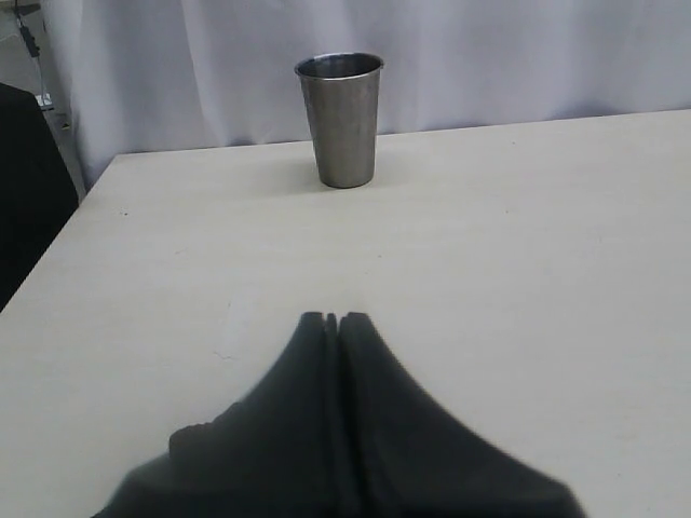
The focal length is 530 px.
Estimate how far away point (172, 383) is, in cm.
35.9
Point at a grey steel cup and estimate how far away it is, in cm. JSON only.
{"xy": [340, 119], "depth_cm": 52.7}
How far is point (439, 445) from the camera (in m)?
0.066
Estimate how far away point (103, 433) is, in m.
0.329
